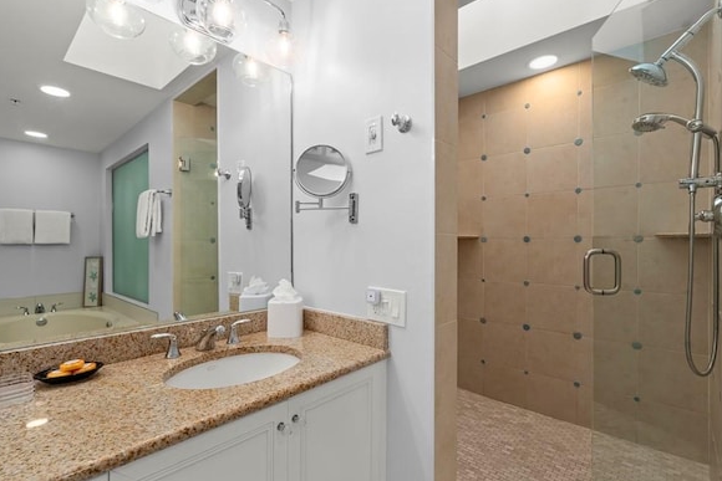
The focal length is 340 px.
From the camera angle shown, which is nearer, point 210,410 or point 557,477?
point 210,410

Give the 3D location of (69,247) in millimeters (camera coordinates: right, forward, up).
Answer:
(-985, 1181, -27)

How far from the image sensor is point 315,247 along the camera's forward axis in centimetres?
157

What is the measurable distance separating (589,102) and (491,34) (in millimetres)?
767

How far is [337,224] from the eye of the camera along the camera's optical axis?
4.83ft

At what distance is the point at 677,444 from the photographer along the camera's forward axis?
1.42m

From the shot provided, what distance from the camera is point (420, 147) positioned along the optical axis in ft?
3.94

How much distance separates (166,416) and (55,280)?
2.36 feet

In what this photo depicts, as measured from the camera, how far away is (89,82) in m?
1.21

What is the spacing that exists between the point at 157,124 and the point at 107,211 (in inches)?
15.2

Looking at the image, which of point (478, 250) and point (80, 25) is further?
point (478, 250)

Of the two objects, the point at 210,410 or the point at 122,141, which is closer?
the point at 210,410

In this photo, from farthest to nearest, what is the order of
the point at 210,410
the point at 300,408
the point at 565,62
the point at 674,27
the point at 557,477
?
1. the point at 565,62
2. the point at 557,477
3. the point at 674,27
4. the point at 300,408
5. the point at 210,410

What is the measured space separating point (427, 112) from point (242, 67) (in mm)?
932

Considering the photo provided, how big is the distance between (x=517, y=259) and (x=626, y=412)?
115 centimetres

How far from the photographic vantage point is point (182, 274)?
144cm

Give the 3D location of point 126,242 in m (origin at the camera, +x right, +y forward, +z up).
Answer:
(-0.87, 1.28, -0.01)

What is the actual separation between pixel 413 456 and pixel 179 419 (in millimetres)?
832

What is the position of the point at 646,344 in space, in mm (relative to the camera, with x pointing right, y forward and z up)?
(1323, 1485, -484)

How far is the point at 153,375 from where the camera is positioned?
1.04 meters

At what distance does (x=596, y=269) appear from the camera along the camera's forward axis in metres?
1.66

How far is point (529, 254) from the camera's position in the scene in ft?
7.79

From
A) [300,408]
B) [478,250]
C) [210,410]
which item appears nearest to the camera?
[210,410]
